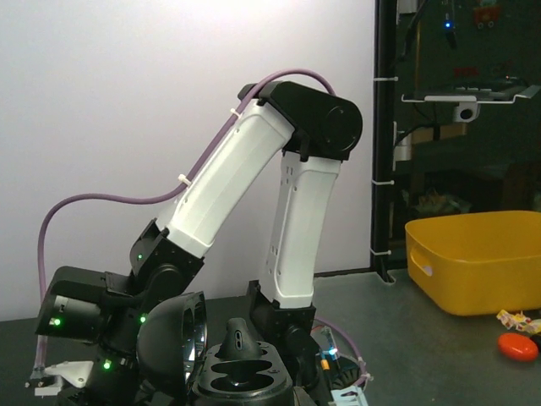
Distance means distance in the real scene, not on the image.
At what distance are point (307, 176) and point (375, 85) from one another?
0.407m

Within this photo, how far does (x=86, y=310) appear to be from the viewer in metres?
0.359

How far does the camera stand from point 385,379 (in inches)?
21.59

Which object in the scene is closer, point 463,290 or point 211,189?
point 211,189

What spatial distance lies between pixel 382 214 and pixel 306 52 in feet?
1.220

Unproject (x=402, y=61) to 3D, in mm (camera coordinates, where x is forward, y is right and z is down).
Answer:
(705, 246, -264)

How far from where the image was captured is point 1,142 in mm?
680

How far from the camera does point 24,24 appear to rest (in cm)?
63.1

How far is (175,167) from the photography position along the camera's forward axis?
2.446 feet

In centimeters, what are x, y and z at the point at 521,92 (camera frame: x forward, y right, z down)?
(64.8, 42.3, -18.6)

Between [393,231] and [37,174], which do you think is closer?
[37,174]

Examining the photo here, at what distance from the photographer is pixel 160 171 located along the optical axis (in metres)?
0.743

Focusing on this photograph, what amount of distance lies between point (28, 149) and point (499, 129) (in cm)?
189.4

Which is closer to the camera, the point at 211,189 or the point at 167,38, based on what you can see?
the point at 211,189

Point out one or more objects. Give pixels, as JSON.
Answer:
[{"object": "black stemmed bud", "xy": [241, 340]}, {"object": "yellow bin", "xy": [503, 258]}, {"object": "case", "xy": [244, 376]}]

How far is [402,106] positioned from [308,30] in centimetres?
23.9

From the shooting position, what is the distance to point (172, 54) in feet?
2.250

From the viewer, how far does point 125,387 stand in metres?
0.382
